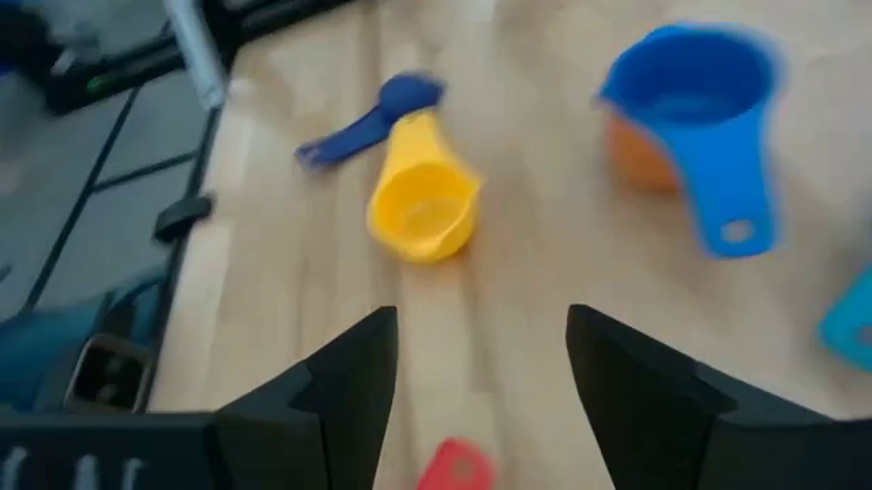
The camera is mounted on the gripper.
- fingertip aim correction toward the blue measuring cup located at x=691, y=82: Right by 13.9 centimetres / up by 5.7 centimetres
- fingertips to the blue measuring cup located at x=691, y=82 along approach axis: 18.0 centimetres
